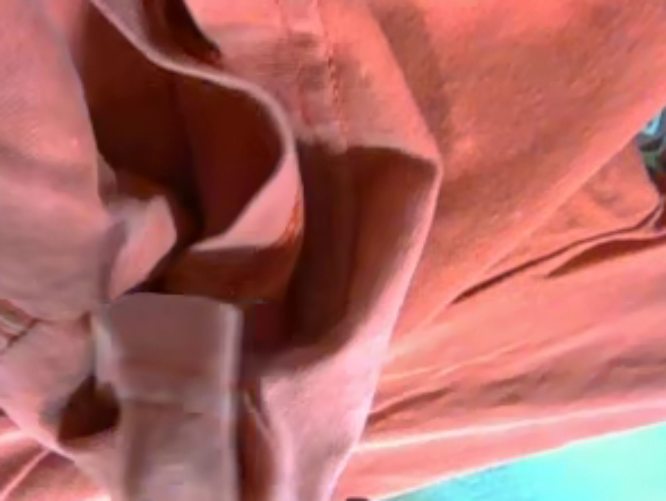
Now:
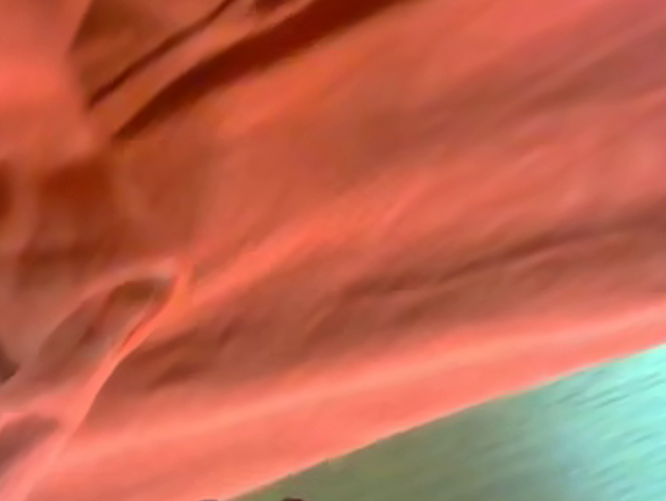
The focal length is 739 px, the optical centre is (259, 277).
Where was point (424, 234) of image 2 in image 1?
[660, 338]
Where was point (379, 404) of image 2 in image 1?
[595, 427]
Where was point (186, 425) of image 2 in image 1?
[494, 428]
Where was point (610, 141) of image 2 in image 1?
out of view
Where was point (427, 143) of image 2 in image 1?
out of view
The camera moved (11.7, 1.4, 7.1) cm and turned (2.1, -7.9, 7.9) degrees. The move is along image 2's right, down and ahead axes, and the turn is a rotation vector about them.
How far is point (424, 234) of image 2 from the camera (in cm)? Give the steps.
In image 1: (660, 338)
Lens distortion: small
With the camera's turn undone = (660, 338) rotated by (-2.1, 7.9, -7.9) degrees = (812, 304)
Shift in x = 812 − 424 = 388 px
Pixels from centre = 812 − 259 = 553 px
Depth = (focal length × move right − pixels from centre × move ahead) ÷ shift = (739 × 11.7 − 553 × 7.1) ÷ 388 = (8646.3 − 3926.3) ÷ 388 = 4720 ÷ 388 = 12.2 cm
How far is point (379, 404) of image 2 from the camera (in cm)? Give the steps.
In image 1: (595, 427)
Lens distortion: small
With the camera's turn undone = (595, 427) rotated by (-2.1, 7.9, -7.9) degrees = (752, 409)
Shift in x = 752 − 379 = 373 px
Pixels from centre = 752 − 259 = 493 px
Depth = (focal length × move right − pixels from centre × move ahead) ÷ shift = (739 × 11.7 − 493 × 7.1) ÷ 373 = (8646.3 − 3500.3) ÷ 373 = 5146 ÷ 373 = 13.8 cm
